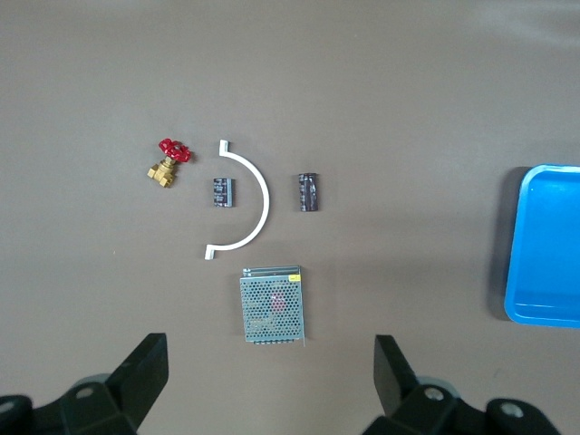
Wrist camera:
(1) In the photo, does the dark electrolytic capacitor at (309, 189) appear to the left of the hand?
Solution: Nope.
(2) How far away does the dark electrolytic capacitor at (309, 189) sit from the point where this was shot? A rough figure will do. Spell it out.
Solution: Fifty-seven centimetres.
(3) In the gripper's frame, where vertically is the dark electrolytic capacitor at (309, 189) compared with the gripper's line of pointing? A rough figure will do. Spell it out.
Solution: Up by eight centimetres.
